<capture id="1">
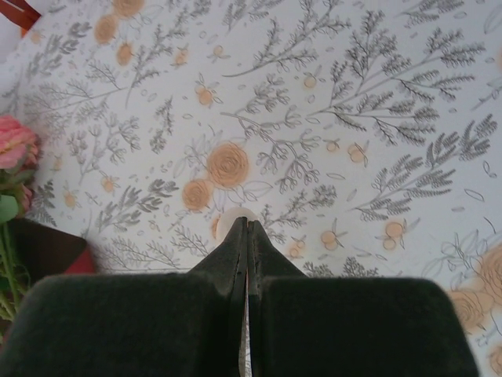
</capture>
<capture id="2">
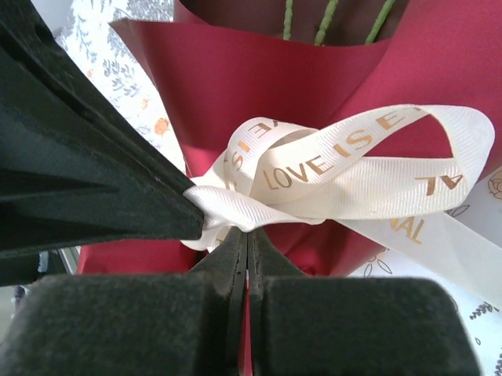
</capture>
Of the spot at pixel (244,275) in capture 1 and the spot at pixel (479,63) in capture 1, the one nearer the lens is the spot at pixel (244,275) in capture 1.
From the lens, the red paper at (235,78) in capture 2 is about 16.3 cm away.
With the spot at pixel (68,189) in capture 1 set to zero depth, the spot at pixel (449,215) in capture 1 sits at -12.8 cm.
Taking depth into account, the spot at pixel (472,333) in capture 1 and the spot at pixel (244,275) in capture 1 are 20.9 cm apart.
